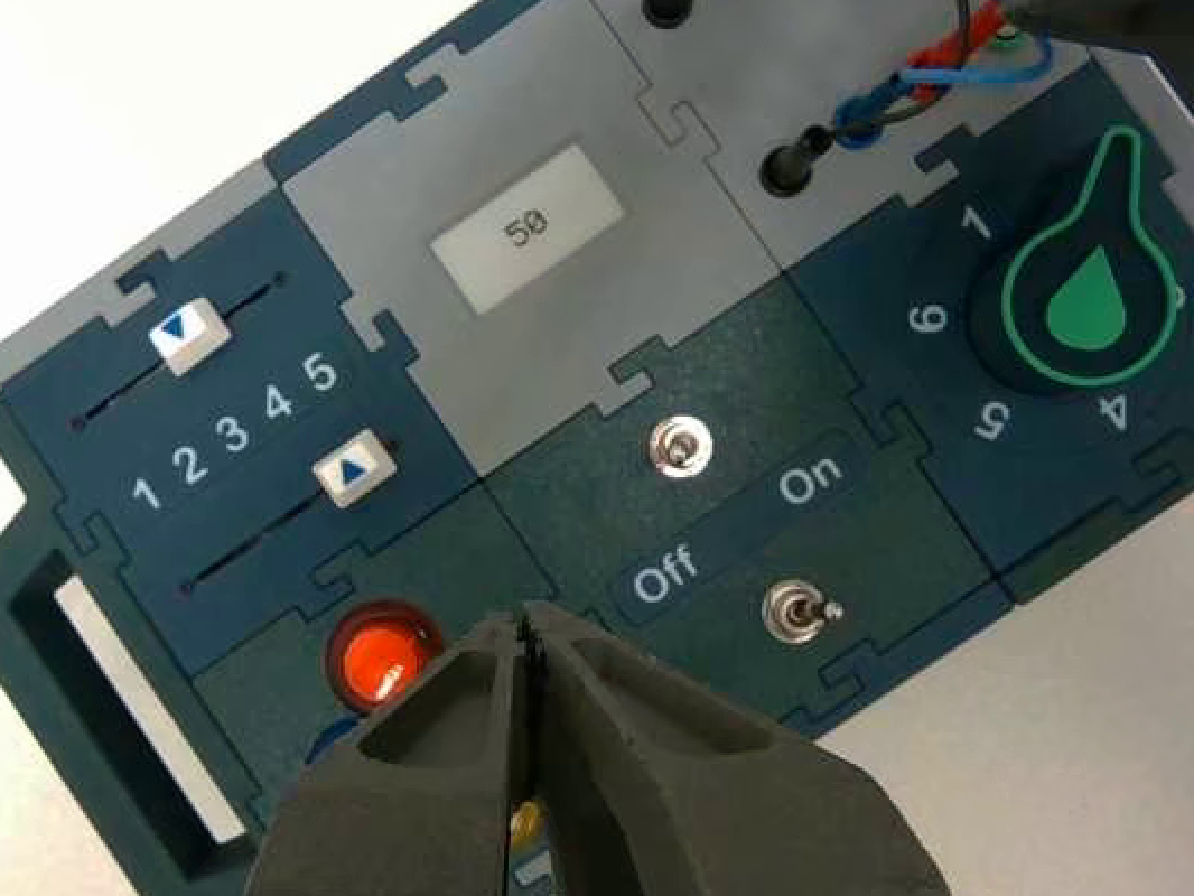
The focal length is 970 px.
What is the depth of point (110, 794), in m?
0.28
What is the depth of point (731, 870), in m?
0.07
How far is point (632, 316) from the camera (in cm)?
27.5
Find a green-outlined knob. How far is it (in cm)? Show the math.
Position in the image: (1083, 299)
Edges: (1040, 231), (1169, 339)
Size in the image = √((1169 - 1040)² + (339 - 231)²) = 168 px
Physical size ≈ 4.2 cm
Depth = focal length · physical size / size in the image = 970 · 4.2 / 168 = 24.2 cm
